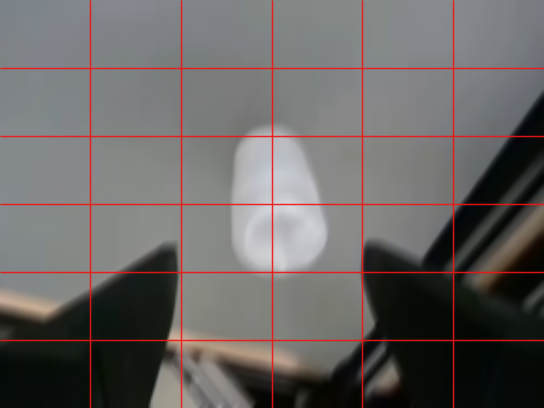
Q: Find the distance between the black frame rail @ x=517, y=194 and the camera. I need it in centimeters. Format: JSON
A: {"answer_cm": 17.8}
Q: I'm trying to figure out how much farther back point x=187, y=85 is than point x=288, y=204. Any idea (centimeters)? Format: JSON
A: {"answer_cm": 3.2}
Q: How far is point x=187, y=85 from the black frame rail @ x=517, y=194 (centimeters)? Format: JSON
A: {"answer_cm": 15.7}
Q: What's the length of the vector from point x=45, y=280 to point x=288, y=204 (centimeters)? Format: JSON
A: {"answer_cm": 18.5}
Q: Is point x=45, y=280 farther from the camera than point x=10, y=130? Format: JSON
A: {"answer": true}
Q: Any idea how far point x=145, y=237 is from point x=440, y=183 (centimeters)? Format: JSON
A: {"answer_cm": 15.5}
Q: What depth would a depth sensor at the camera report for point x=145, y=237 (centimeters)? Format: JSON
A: {"answer_cm": 20.3}
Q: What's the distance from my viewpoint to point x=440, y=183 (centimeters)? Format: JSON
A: {"answer_cm": 18.3}
